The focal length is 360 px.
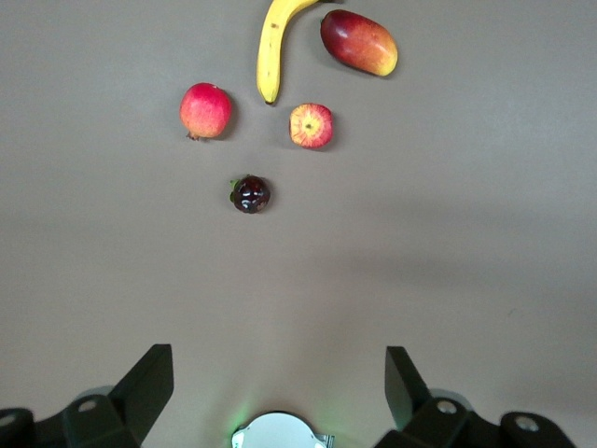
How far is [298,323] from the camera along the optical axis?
0.666m

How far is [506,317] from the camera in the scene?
25.33 inches

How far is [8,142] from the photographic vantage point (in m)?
0.613

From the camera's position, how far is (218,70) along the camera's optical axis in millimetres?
571

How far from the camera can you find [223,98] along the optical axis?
0.535m

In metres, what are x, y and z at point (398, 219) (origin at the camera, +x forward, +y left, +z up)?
(0.612, -0.165, 0.014)

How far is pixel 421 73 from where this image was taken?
0.557 meters

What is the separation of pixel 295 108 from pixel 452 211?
1.021 ft

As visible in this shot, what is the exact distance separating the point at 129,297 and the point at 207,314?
0.150m

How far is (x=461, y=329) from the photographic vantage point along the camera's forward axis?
0.653 metres

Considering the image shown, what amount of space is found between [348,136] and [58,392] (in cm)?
76.1

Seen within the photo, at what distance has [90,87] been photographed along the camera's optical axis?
1.921 ft

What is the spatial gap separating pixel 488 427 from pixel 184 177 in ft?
1.927

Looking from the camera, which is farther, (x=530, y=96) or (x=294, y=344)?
(x=294, y=344)

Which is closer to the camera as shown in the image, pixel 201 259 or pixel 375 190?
pixel 375 190

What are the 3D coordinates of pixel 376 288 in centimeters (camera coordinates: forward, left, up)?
(64.3, -13.3, -10.8)

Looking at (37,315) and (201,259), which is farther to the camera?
(37,315)

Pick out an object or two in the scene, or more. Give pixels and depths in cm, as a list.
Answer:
- small dark glossy fruit (250, 193): 56.4 cm
- mango (359, 42): 50.3 cm
- plain red round fruit (206, 109): 52.3 cm
- banana (272, 46): 52.3 cm
- apple (310, 124): 52.3 cm
